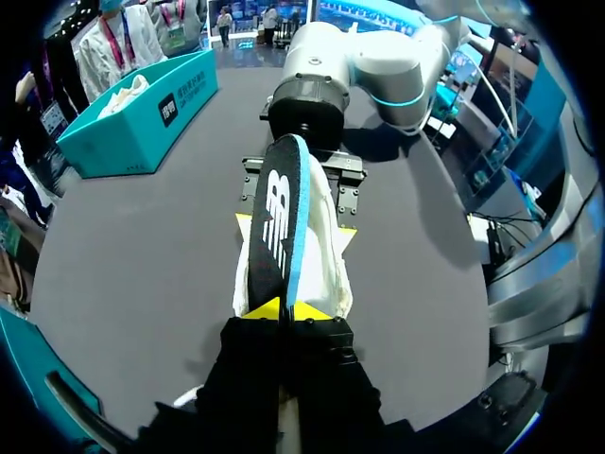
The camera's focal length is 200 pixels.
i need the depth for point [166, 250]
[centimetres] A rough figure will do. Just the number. 22
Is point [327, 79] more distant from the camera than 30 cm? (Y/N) N
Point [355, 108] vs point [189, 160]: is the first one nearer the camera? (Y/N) N
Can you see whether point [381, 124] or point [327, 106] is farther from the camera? point [381, 124]
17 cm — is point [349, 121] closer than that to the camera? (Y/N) N
